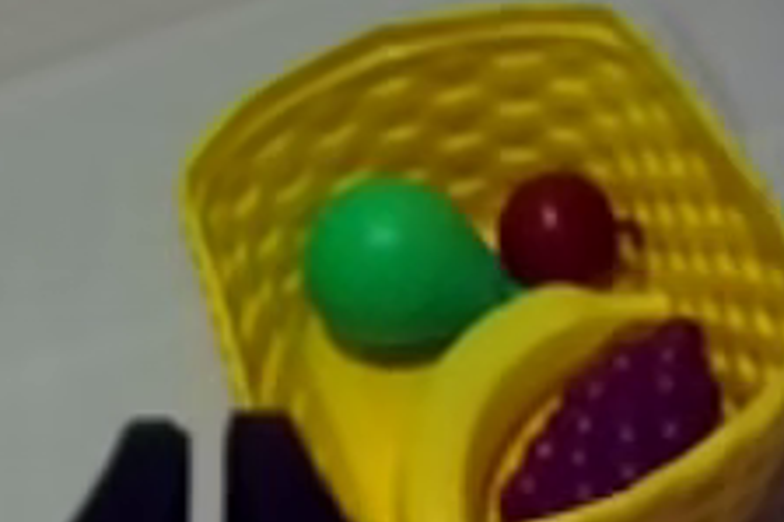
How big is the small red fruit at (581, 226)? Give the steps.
Real size: about 5.4 cm
Edge pixels: (497, 231), (634, 224)
Size in pixels = sqrt((634 - 497)^2 + (231 - 224)^2) = 137 px
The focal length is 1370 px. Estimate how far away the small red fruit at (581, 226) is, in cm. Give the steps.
Depth = focal length * real size / size in pixels = 1370 * 5.4 / 137 = 54.0 cm
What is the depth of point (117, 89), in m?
0.695
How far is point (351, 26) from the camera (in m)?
0.687
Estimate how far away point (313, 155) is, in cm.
51.6
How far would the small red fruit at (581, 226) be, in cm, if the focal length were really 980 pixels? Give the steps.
Depth = focal length * real size / size in pixels = 980 * 5.4 / 137 = 38.6 cm
